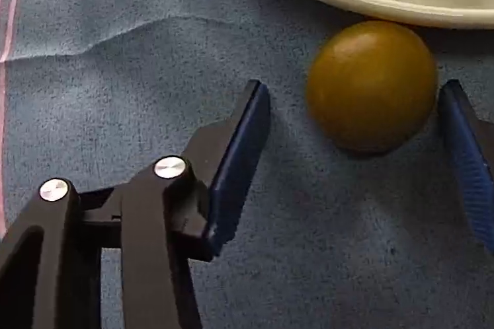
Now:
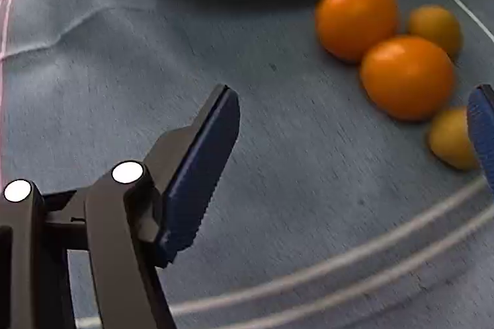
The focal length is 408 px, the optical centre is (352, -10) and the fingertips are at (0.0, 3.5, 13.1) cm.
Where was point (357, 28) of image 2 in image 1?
out of view
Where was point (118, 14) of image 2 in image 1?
[192, 32]
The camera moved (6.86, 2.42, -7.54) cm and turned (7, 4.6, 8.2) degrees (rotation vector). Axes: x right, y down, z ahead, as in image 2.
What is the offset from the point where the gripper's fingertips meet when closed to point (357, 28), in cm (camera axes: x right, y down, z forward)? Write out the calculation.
Same point in image 1: out of view, so can't triangulate
Estimated depth ≈ 17.7 cm
Right of the camera = (x − centre x) × depth ÷ focal length = (357 − 352) × 17.7 ÷ 408 = 0.2 cm
Down from the camera = (y − centre y) × depth ÷ focal length = (28 − (-10)) × 17.7 ÷ 408 = 1.6 cm
Offset = (right, down, depth) − fingertips = (0.2, 1.6, 17.7) − (0.0, 3.5, 13.1) = (0.2, -1.9, 4.6) cm
Is that point where the fingertips would close? no
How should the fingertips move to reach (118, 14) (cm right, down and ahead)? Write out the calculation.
Same point in image 1: (192, 32)
Lens distortion: noticeable, but triangulation still works here
Without the rotation = (192, 32) rotated by (-7, -4.6, -8.2) degrees = (160, 112)
Disparity in y = 112 − 14 = 98 px
Pixels from centre = 112 − (-10) = 122 px
Depth = (focal length × move down − pixels from centre × move ahead) ÷ disparity = (408 × 2.42 − 122 × (-7.54)) ÷ 98 = (987.36 − (-919.88)) ÷ 98 = 1907.24 ÷ 98 = 19.5 cm
Right of the camera ≈ -12.7 cm
Down from the camera ≈ 1.4 cm
Offset = (right, down, depth) − fingertips = (-12.7, 1.4, 19.5) − (0.0, 3.5, 13.1) = (-12.7, -2.1, 6.4) cm
Is that point where the fingertips would close? no
